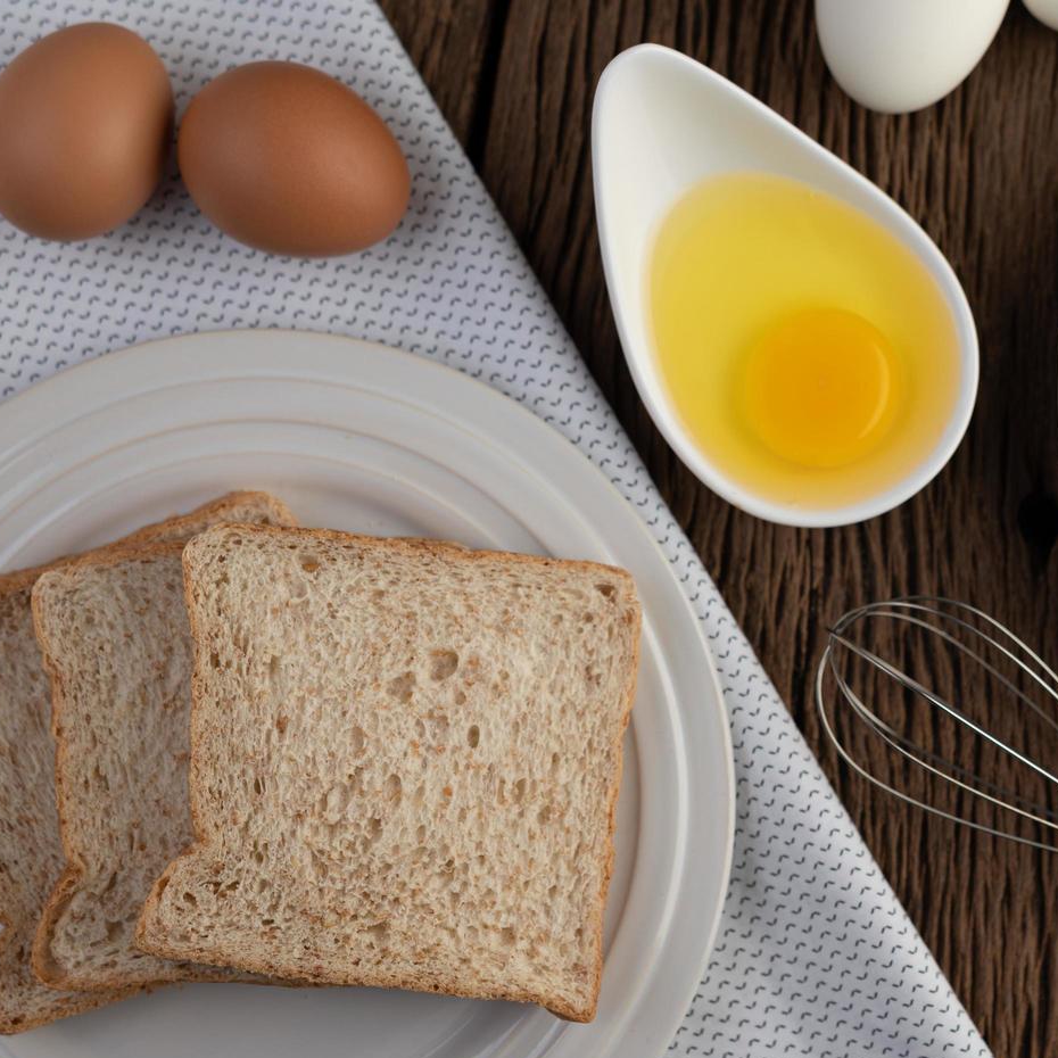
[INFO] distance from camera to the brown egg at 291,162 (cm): 41
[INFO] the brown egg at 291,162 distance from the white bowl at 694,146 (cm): 10
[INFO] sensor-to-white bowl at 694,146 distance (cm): 43
